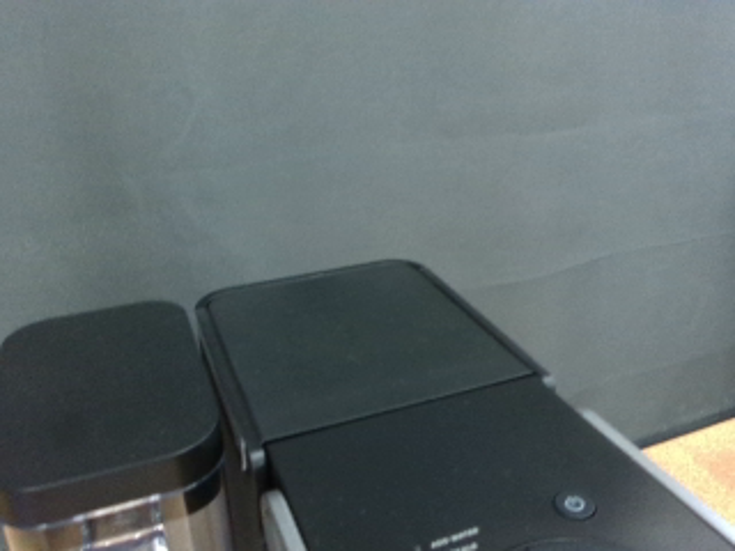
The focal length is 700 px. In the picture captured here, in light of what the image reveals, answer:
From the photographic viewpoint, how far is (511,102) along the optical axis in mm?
563

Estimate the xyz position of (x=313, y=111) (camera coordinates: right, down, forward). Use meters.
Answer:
(-0.046, -0.114, 0.492)

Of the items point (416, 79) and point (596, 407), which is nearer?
point (416, 79)

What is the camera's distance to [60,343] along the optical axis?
298 mm

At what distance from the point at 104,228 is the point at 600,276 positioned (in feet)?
1.426

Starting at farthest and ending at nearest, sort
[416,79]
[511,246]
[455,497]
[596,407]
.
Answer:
1. [596,407]
2. [511,246]
3. [416,79]
4. [455,497]

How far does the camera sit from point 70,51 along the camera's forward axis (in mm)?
412

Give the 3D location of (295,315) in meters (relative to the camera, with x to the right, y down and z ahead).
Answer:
(-0.038, 0.019, 0.319)

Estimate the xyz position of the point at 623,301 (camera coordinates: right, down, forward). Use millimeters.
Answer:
(234, 26, 677)

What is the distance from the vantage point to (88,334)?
306 mm

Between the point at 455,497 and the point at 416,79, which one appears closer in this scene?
the point at 455,497

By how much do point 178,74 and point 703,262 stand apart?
53.6cm

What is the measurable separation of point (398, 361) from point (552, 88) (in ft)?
1.222

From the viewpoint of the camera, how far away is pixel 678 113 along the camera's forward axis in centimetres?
64.6

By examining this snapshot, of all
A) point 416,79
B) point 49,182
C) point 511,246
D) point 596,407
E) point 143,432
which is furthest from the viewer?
point 596,407

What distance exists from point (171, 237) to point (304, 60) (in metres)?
0.149

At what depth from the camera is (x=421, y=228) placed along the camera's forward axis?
0.560m

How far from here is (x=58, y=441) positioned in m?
0.239

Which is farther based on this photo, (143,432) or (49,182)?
(49,182)

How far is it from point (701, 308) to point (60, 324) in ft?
2.049

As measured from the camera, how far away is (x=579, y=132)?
60.1cm

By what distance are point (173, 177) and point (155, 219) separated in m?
0.029

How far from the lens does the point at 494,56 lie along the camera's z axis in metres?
0.547
